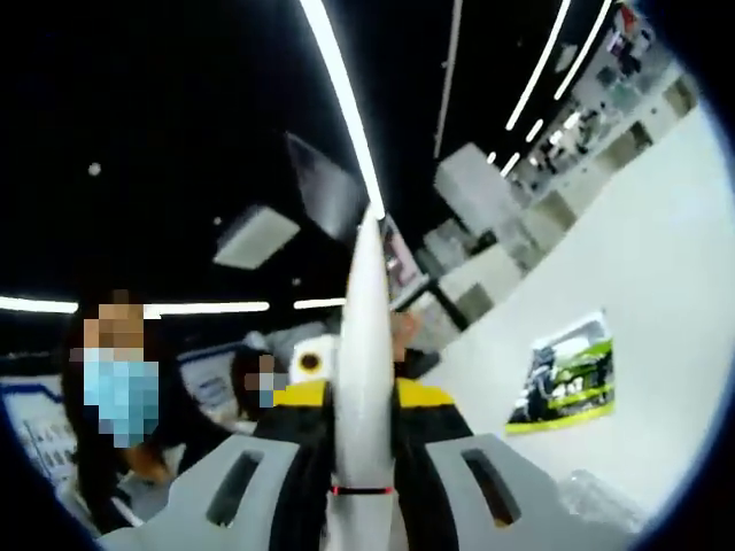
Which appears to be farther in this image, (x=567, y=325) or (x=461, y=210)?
(x=461, y=210)

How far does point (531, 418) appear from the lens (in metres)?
0.166

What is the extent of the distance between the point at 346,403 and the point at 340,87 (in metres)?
2.350

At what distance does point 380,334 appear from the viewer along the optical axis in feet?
0.362

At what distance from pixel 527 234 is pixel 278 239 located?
3574 mm

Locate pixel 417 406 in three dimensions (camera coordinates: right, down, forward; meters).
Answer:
(0.021, 0.051, 0.083)

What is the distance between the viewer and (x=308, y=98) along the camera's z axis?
6.455 feet

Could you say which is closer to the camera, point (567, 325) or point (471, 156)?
point (567, 325)

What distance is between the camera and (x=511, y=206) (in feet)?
12.422

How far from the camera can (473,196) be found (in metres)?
4.113

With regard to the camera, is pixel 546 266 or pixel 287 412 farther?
pixel 546 266

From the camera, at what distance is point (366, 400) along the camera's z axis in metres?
0.090

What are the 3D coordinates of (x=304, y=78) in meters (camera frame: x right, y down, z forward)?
(-0.568, -1.885, 1.732)

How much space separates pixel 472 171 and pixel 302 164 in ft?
14.044

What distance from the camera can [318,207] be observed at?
45.53 inches

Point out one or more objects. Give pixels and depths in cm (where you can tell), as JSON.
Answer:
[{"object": "green printed sheet", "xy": [565, 375]}, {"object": "long white tube", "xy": [364, 379], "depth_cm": 9.5}]

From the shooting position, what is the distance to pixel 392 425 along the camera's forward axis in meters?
0.086

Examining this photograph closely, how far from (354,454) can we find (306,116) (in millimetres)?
2804
